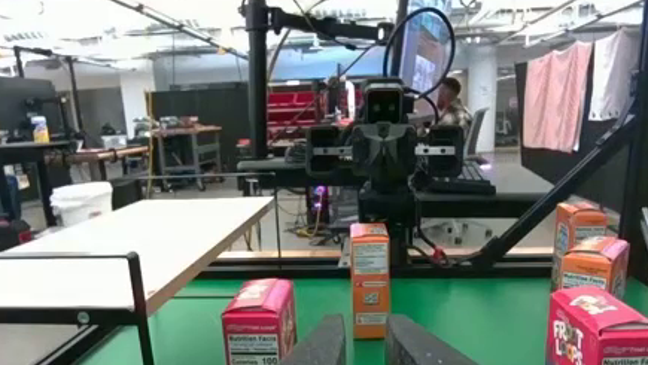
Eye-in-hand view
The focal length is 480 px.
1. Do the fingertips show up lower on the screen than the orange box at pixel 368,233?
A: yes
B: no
A
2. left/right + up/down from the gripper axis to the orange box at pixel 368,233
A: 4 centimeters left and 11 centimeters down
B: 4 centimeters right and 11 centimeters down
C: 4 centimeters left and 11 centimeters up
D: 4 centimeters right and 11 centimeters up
B
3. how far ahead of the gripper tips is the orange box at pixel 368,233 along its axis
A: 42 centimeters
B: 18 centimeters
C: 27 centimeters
A
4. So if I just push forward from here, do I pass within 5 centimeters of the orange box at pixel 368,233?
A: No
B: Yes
A
